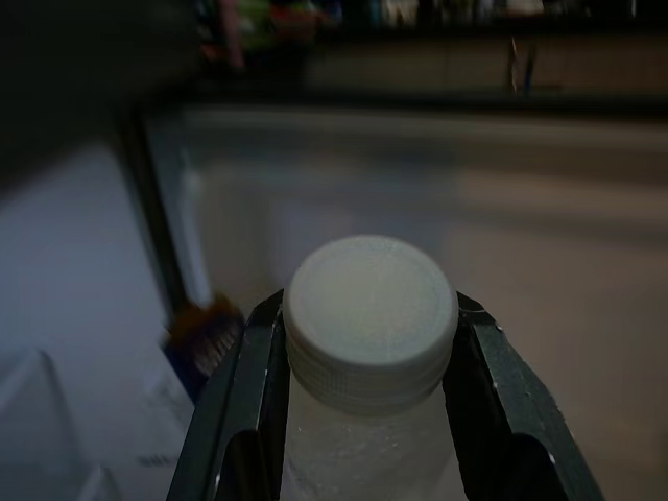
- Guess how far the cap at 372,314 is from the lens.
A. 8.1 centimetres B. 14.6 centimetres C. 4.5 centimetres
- A
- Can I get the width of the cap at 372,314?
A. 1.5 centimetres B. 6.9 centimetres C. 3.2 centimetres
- C
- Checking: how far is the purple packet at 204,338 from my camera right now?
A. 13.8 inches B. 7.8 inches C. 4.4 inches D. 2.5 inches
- B
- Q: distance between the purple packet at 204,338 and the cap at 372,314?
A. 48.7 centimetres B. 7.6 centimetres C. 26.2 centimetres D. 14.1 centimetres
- D
